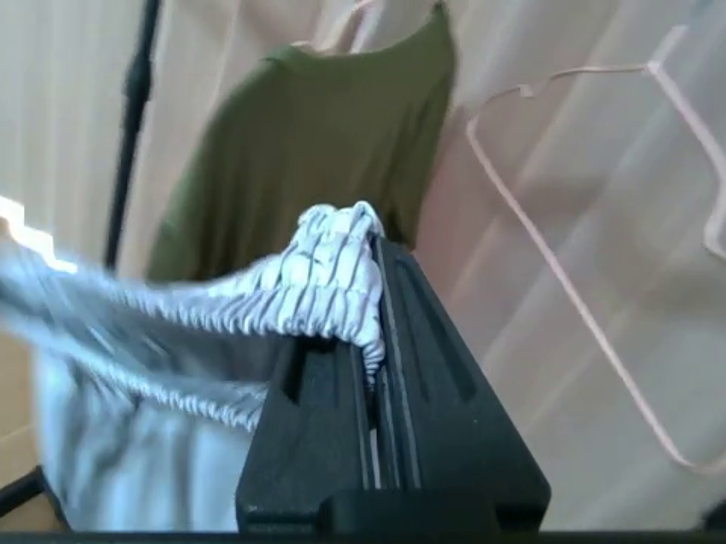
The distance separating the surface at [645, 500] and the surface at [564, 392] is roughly 174 millimetres.
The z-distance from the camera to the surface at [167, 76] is 700 millimetres.
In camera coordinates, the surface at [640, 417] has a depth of 596 millimetres.
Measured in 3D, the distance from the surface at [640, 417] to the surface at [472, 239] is 287 millimetres.
